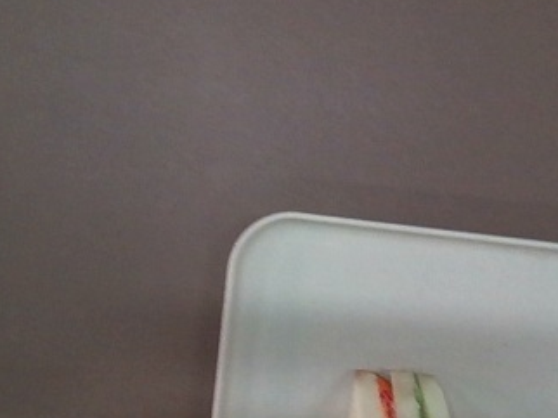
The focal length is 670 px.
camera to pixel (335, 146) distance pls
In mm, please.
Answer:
369 millimeters
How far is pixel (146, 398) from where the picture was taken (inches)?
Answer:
14.8 inches
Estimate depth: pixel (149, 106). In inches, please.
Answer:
14.7 inches
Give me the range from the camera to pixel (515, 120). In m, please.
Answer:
0.364 meters
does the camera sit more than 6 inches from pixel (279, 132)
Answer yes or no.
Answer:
Yes
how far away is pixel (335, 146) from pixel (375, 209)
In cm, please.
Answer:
4.0 centimeters
